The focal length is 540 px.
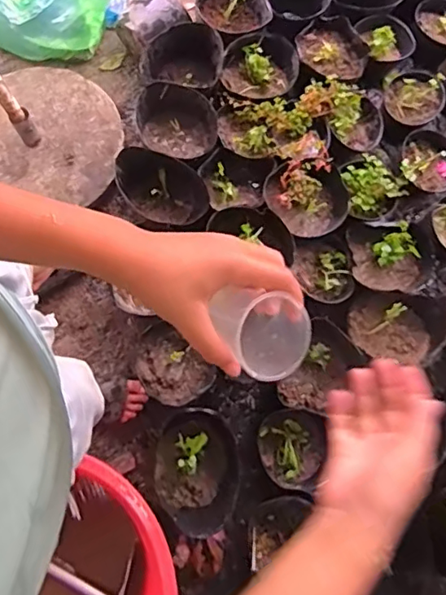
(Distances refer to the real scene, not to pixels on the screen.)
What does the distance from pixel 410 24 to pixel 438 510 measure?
3.803ft

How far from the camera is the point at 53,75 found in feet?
4.20

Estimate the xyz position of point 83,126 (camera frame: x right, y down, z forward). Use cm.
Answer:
(-35.1, -43.0, 127.0)

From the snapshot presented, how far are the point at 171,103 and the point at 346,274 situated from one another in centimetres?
58.4

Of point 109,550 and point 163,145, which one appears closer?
point 109,550

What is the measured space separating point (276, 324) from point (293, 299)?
44 mm

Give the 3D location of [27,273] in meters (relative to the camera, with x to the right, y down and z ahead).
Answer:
(-0.251, -0.033, 0.674)

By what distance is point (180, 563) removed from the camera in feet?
4.03

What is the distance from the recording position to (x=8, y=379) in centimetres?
33.3

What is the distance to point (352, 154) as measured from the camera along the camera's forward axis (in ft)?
4.32

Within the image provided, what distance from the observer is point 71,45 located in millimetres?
1279

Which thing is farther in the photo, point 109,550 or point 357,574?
point 109,550

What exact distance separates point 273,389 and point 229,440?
0.16 meters

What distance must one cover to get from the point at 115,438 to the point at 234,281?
954 millimetres

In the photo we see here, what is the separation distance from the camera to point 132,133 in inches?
53.91

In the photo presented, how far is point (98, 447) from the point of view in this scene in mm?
1242

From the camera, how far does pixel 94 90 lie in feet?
4.22

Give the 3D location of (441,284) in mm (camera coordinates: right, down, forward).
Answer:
(531, -44, 1368)

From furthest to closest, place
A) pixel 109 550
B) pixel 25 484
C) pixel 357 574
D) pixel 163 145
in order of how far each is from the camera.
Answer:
pixel 163 145 > pixel 109 550 > pixel 357 574 > pixel 25 484

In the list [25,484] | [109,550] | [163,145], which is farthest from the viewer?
[163,145]

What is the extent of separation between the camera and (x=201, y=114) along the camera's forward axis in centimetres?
126.4

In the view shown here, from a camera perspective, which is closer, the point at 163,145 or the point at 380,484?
the point at 380,484

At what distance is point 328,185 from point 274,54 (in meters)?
0.38
